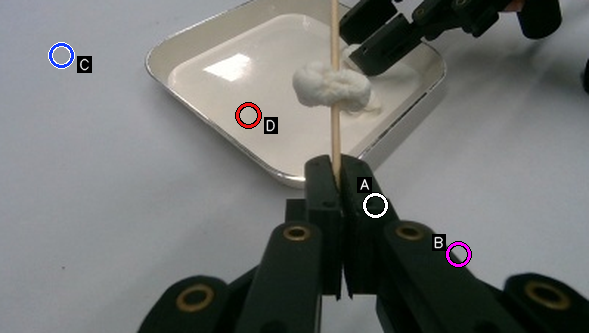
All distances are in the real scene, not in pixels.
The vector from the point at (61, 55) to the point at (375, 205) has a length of 25.1 cm.
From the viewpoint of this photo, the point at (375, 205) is 7.4 cm away.
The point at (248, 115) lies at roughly 19.3 cm from the camera.
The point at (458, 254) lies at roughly 14.6 cm from the camera.
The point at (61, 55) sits 22.4 cm from the camera.
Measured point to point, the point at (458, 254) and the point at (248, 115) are 13.4 cm apart.
